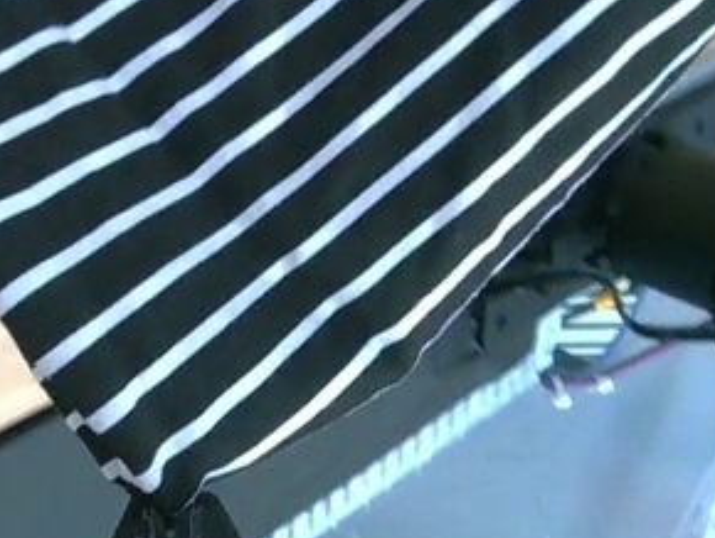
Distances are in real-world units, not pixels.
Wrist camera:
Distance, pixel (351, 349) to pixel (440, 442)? 30.2cm
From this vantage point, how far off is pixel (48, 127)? 14.5cm
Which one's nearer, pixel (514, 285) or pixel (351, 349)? pixel (351, 349)
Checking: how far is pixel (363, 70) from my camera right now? 16.6cm
